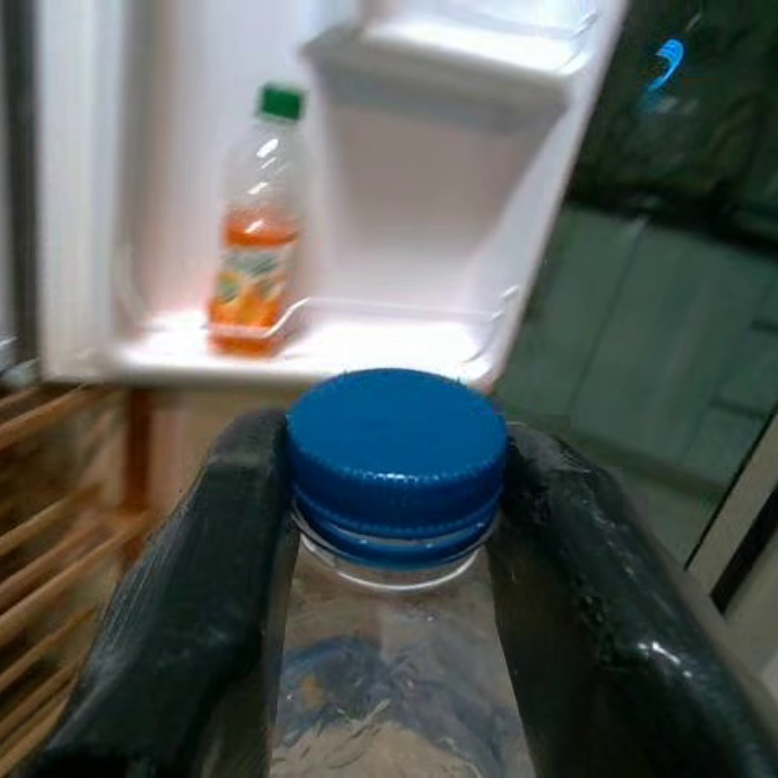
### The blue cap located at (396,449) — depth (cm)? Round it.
8 cm

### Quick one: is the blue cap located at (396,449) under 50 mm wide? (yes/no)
Yes

